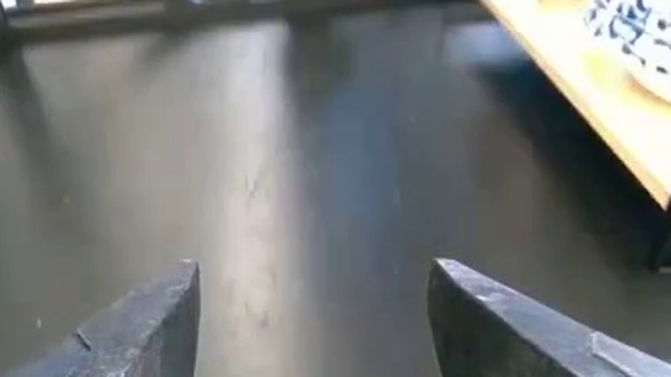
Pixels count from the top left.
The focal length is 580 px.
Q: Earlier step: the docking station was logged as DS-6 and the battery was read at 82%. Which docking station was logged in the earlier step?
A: The docking station was logged as DS-6.
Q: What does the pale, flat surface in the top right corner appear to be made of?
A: It appears to be made of light-coloured wood.
Q: Give me the range from the camera to the spot at (632, 125). Measure in meters.
A: 0.363 m
Q: Report the point-to-point distance between point (0, 75) and the spot at (632, 125). Measure in meters.
A: 0.545 m
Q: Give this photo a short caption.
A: Gripper view over a dark, shiny floor
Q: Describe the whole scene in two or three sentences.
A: Two dark gripper fingers reach in from the bottom corners over a mostly empty, dark, shiny surface with streaks of reflected light. At the top right is the edge of a pale, wood-like surface holding a white item with dark blue or black markings. A dark strip runs along the top of the view, with brighter light beyond it at the left.
Q: How far apart are point (440, 141) and point (639, 319) in real space, point to point (meters)?
A: 0.180 m
